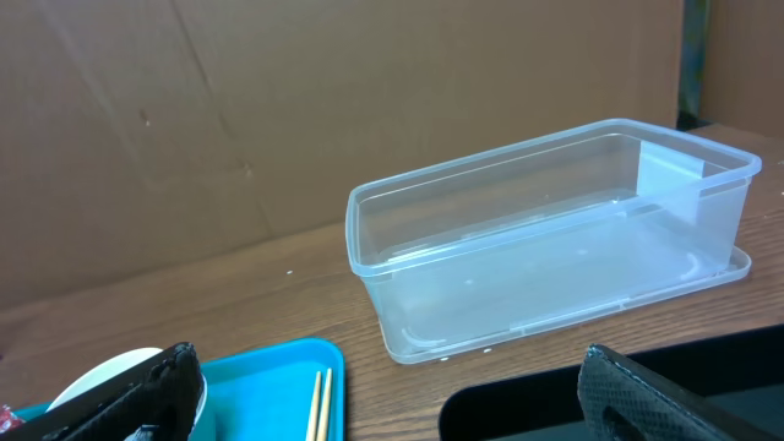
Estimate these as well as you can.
1. Is the wooden chopstick near (316,387) left or right of the robot hand?
left
2. Does the TCP fall short of the wooden chopstick near (316,387) after 14 inches along its heading? Answer yes or no.
no
